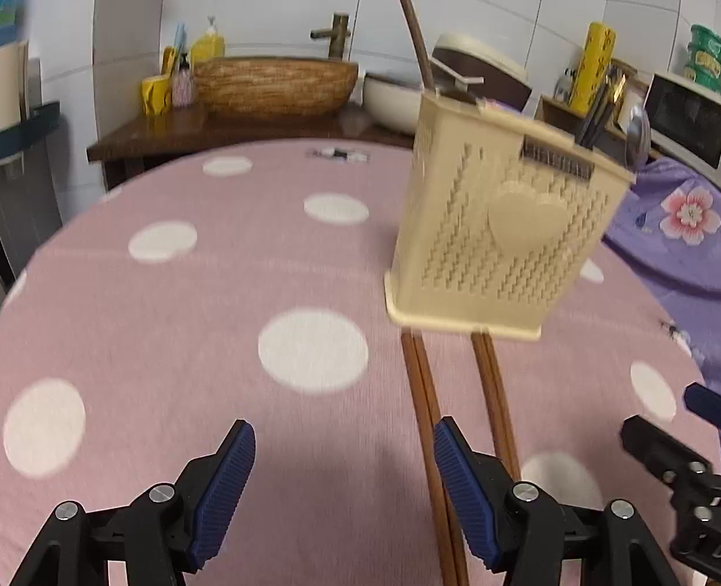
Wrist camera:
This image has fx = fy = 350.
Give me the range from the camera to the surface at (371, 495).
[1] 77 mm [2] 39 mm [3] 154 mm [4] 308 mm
[3]
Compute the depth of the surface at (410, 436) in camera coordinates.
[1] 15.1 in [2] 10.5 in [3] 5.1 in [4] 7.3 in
[4]
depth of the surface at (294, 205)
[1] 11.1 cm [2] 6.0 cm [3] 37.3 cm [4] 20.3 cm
[3]
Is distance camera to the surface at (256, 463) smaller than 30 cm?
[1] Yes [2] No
[1]
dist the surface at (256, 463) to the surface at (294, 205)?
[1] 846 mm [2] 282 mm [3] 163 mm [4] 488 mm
[2]
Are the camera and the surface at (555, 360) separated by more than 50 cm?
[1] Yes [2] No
[2]
